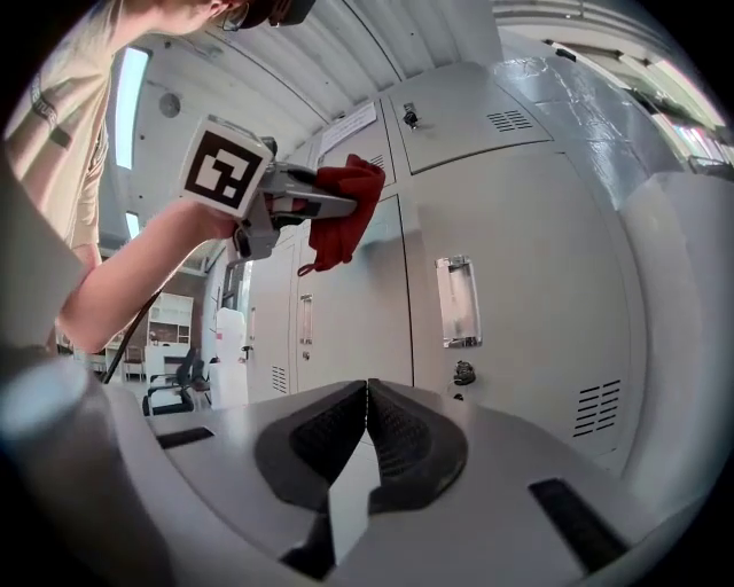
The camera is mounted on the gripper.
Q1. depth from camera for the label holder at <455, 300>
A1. Around 18.7 centimetres

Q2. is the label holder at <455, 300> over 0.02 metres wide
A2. Yes

